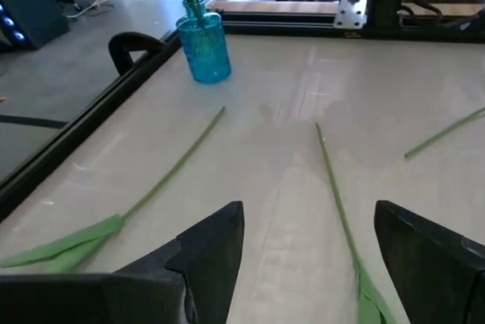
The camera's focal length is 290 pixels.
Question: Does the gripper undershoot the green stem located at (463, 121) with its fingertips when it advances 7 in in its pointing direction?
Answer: Yes.

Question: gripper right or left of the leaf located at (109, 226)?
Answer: Right.

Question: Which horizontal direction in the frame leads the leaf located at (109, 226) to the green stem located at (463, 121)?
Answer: Right.

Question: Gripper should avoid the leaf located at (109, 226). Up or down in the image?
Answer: Up.

